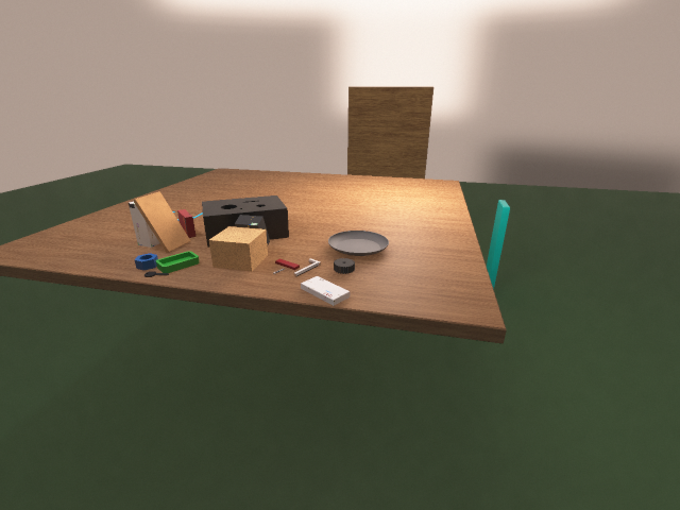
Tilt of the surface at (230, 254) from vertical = 0°
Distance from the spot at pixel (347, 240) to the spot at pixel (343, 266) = 172 mm
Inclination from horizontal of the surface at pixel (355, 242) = 2°
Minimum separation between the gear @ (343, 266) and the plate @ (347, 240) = 26 mm
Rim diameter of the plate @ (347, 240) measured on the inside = 141 mm
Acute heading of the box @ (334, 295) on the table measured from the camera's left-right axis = 44°
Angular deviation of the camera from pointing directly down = 66°
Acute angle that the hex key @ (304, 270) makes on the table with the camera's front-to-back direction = 39°
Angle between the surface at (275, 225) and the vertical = 0°
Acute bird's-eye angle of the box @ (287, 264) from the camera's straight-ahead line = 55°
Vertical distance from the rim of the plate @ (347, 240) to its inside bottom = 16 mm
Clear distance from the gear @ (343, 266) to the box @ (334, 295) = 54 mm
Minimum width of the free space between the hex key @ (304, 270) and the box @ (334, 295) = 42 mm
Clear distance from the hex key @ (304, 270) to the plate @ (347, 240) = 56 mm
